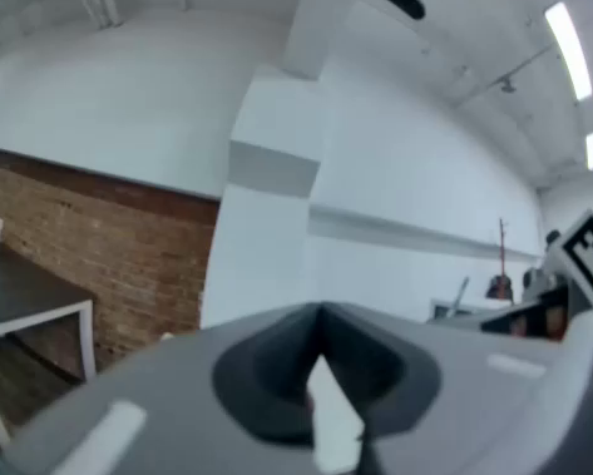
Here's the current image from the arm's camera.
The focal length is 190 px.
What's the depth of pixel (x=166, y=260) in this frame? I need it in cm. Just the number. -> 88.3
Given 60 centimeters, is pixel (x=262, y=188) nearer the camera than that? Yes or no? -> no
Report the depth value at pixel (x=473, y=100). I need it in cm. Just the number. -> 137.2
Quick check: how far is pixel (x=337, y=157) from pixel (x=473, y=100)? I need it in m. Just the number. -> 2.297
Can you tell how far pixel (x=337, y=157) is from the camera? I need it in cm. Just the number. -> 100.3
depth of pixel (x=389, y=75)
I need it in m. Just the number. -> 1.249
